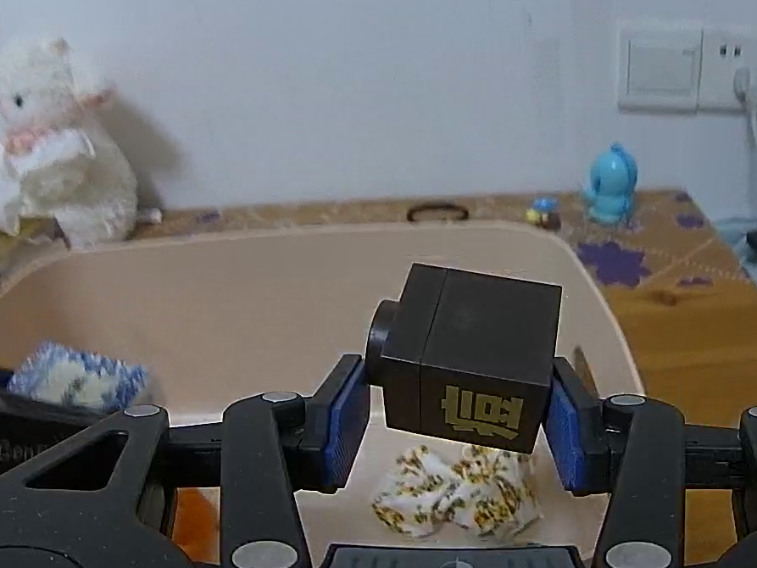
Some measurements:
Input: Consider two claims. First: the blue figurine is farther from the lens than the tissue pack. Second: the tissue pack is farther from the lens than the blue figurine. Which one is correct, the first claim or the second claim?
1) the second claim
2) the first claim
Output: 2
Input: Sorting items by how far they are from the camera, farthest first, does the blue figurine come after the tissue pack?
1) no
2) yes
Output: 1
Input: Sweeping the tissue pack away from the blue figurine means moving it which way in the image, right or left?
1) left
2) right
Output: 1
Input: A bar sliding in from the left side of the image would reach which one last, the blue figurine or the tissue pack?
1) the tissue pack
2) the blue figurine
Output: 2
